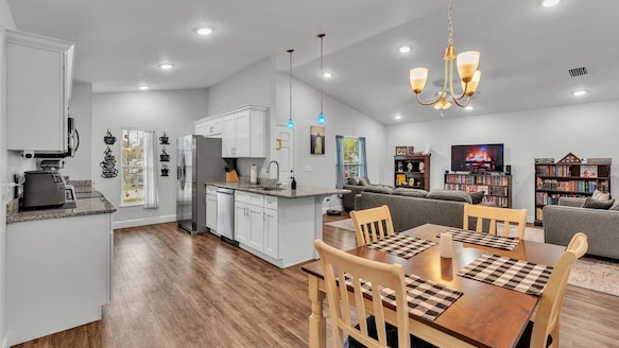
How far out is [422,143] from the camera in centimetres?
866

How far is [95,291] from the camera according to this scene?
8.02ft

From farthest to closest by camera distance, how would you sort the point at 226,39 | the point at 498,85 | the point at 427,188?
the point at 427,188 > the point at 498,85 > the point at 226,39

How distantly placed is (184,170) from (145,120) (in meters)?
1.35

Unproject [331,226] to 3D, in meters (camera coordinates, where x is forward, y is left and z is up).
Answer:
(6.11, -0.43, -1.02)

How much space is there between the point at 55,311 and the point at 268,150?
3272 mm

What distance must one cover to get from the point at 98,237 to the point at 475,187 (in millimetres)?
7682

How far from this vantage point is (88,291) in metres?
2.42

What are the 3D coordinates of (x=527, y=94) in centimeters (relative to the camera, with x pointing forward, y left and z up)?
(622, -426, 155)

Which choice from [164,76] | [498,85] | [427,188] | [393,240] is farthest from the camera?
[427,188]

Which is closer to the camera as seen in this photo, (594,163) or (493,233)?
(493,233)

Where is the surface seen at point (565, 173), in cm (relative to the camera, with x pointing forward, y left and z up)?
(641, -511, 2)

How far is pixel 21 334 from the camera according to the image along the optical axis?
7.13ft

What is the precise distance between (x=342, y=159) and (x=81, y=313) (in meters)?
6.34

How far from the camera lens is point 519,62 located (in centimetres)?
502

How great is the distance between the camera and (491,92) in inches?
249

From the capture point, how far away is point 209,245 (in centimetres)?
469

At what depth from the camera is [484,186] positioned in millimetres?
7470

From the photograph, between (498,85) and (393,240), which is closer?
(393,240)

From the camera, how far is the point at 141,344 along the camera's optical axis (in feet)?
7.26

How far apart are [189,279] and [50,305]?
1.28 m

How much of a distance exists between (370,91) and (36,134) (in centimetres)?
612
